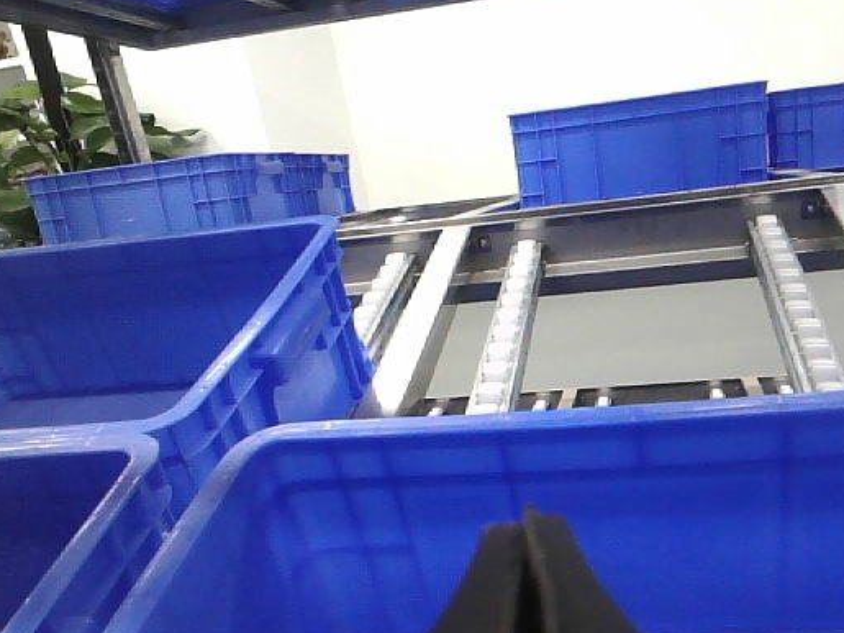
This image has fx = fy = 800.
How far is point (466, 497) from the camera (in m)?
0.437
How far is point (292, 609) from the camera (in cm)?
45.8
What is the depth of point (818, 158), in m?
1.681
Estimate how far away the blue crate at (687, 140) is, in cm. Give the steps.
Physical size ≈ 42.2 cm
Opposite edges: (519, 163), (766, 130)
Size in pixels = √((766 − 519)² + (163 − 130)²) = 249 px
Depth = focal length × physical size / size in pixels = 800 × 42.2 / 249 = 135.6 cm
